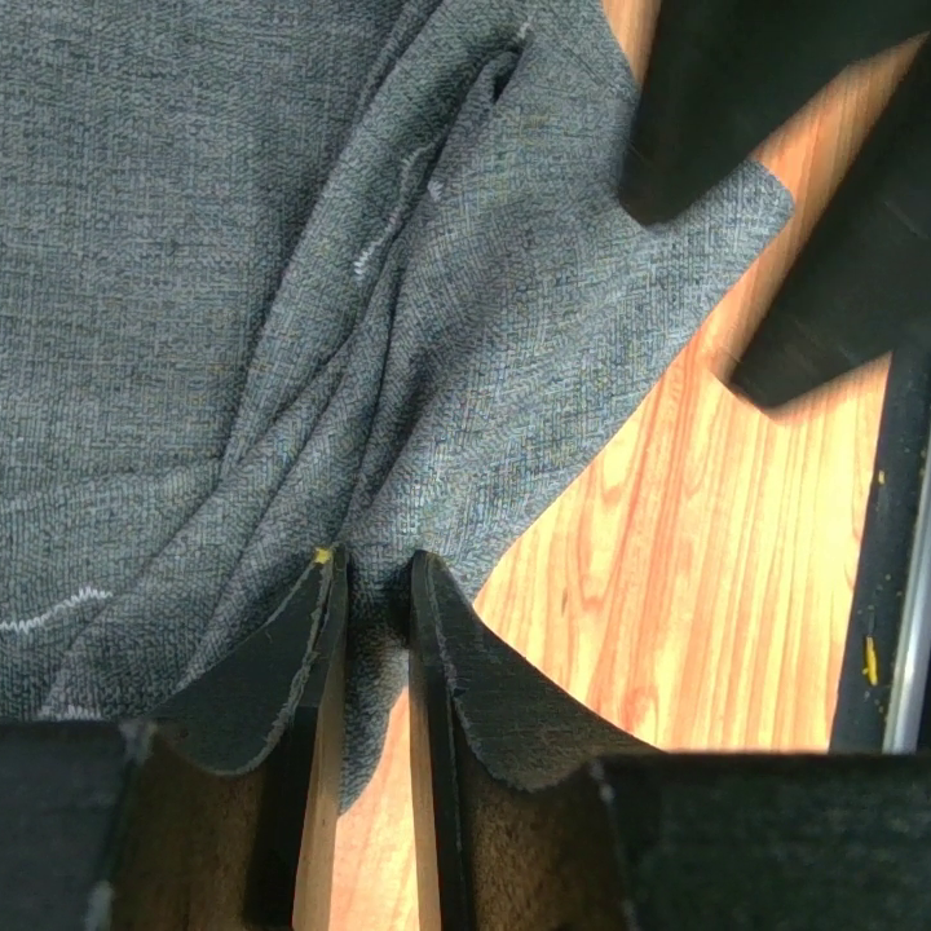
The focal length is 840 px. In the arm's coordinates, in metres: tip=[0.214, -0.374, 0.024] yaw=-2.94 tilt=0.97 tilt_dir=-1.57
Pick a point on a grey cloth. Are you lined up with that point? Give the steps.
Grey cloth: at (80, 301)
Going straight down, the gripper lands at: (378, 580)
Offset right in the picture ≈ -0.053 m
Offset up in the picture ≈ 0.051 m
Picture right, in the arm's axes = (cos(yaw), sin(yaw)) = (cos(-2.94), sin(-2.94)) = (-0.980, -0.200)
Picture up, in the arm's axes = (-sin(yaw), cos(yaw)) = (0.200, -0.980)
Move = offset right × picture right + offset up × picture up = -0.053 × (-0.980, -0.200) + 0.051 × (0.200, -0.980) = (0.062, -0.039) m
New position = tip + move = (0.214, -0.374) + (0.062, -0.039) = (0.276, -0.413) m
Distance to move = √(0.062² + (-0.039)²) = 0.073 m
Lined up (within 0.02 m)? 0.073 ≥ 0.02, so no
